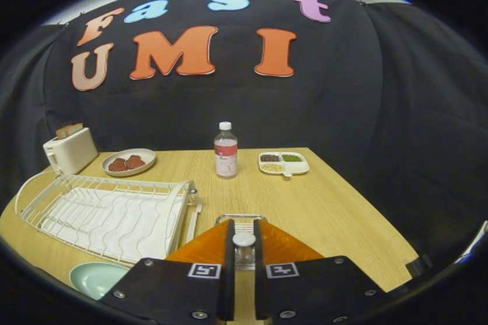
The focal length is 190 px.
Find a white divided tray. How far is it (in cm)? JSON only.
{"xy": [284, 163], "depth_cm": 58.3}
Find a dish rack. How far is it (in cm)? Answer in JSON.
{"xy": [108, 214], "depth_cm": 33.5}
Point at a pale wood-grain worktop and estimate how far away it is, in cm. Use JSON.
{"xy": [326, 208], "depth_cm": 39.4}
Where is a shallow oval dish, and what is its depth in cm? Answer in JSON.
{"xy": [129, 162], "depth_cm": 56.5}
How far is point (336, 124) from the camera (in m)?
0.721
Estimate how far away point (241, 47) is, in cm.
56.9
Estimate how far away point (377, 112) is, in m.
0.658
